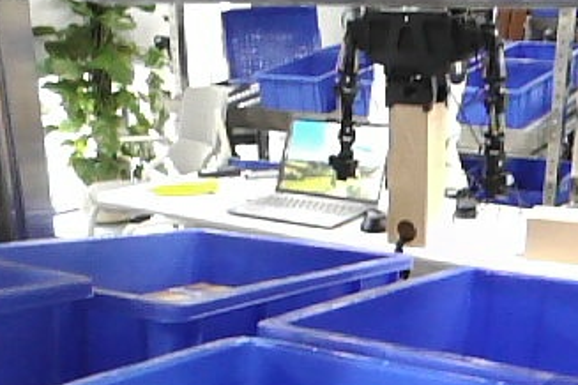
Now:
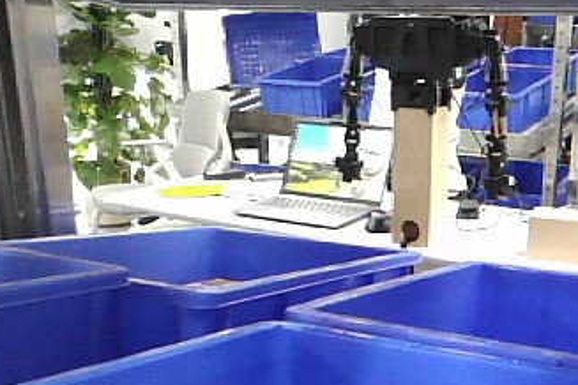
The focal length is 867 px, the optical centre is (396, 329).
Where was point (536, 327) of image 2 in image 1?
[531, 336]
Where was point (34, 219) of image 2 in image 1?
[9, 222]
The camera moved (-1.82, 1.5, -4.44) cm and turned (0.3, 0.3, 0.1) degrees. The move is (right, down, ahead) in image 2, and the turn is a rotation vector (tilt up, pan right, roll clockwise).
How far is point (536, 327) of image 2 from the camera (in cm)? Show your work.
In image 1: (531, 336)
Lens distortion: small
Without the rotation = (531, 336) rotated by (-0.3, -0.3, -0.1) degrees = (526, 340)
Parallax in y = 340 - 327 = 13 px
Pixels from centre = 340 - 329 = 11 px
Depth = (focal length * move down - pixels from centre * move ahead) / parallax = (867 * 1.5 - 11 * (-4.44)) / 13 = (1300.5 - (-48.84)) / 13 = 1349.34 / 13 = 103.8 cm
